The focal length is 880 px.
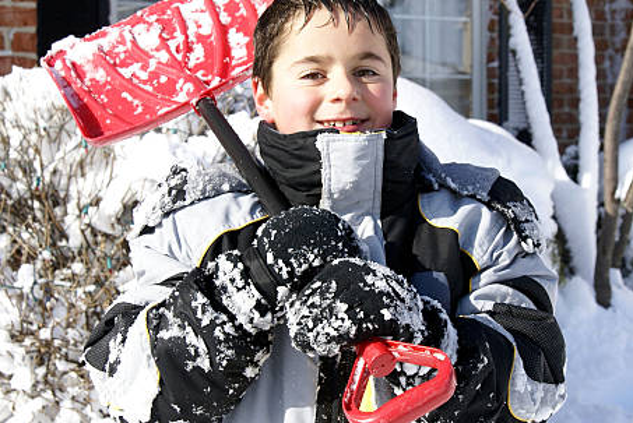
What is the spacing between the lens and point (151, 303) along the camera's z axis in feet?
4.38

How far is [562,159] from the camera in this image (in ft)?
17.5

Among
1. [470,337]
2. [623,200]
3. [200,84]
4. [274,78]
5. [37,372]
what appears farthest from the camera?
[623,200]

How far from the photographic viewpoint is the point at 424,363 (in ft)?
3.73

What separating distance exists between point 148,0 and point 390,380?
13.3ft

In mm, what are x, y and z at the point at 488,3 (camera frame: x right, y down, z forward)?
(1065, -1290, 5424)

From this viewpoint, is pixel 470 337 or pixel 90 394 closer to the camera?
pixel 470 337

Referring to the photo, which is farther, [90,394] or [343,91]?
[90,394]

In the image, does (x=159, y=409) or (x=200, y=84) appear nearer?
(x=159, y=409)

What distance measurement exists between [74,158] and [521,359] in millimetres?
1899

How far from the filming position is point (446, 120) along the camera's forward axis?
11.2 feet

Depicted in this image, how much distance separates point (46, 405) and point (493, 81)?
142 inches

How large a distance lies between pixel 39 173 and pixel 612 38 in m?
4.08

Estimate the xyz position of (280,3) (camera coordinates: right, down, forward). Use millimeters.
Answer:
(-61, -353, 1498)

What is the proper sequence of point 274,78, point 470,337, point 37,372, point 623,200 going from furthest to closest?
point 623,200 → point 37,372 → point 274,78 → point 470,337

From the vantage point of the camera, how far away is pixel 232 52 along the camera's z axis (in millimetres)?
2060

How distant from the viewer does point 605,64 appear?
559 centimetres

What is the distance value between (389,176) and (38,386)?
5.67 ft

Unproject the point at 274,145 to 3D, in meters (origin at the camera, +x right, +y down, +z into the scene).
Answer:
(-0.07, -0.10, 1.41)

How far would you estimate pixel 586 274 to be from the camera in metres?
4.10

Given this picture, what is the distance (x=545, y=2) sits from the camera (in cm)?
528

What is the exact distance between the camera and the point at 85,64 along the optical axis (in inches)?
80.5

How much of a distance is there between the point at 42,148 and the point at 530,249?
192 cm
